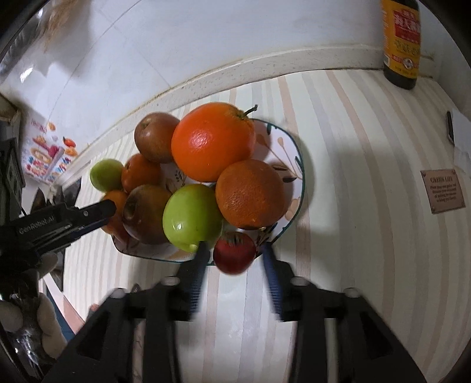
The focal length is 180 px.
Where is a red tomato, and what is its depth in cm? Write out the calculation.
Location: (234, 253)
Endpoints: (225, 273), (242, 233)
Apparent size = √((242 − 225)² + (273 − 233)²) = 43 px
Physical size ≈ 3.0 cm
Distance from the camera = focal length × physical size / apparent size = 180 × 3.0 / 43 = 12.6 cm
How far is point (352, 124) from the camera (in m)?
0.164
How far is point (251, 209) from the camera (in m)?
0.121
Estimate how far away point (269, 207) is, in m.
0.122
